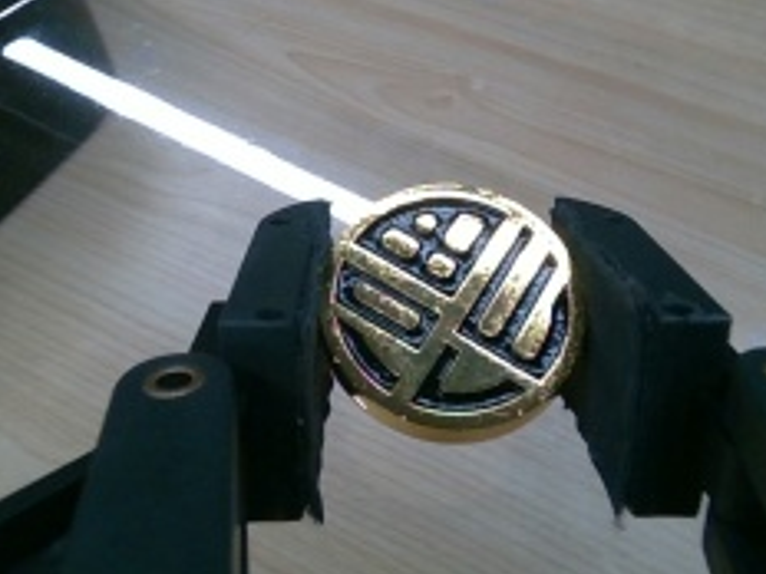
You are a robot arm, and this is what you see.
Question: How much jaw opening does the round gold-and-black knob require? [cm] Round it.
Answer: 3 cm

Question: Depth reading at the round gold-and-black knob? [cm] Round it.
Answer: 9 cm

